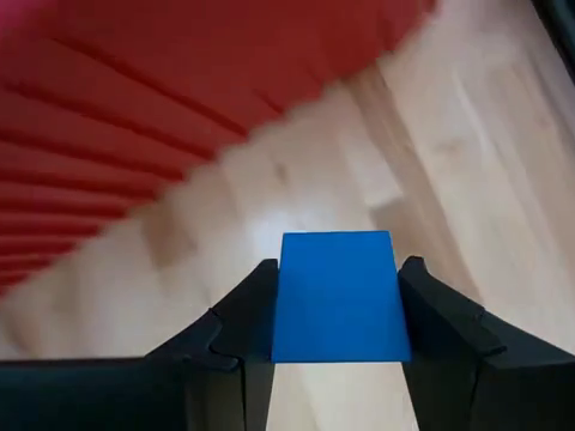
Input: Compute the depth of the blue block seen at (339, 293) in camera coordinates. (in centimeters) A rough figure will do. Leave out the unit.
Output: 9
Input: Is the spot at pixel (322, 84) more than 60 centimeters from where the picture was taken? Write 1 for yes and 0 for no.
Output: 0
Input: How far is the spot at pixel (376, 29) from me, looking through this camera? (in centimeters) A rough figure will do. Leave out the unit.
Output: 23
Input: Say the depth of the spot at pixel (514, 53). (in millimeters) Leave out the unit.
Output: 255
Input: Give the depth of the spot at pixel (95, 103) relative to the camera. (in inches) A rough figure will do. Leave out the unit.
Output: 7
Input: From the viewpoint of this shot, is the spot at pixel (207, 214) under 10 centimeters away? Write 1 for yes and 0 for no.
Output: 0
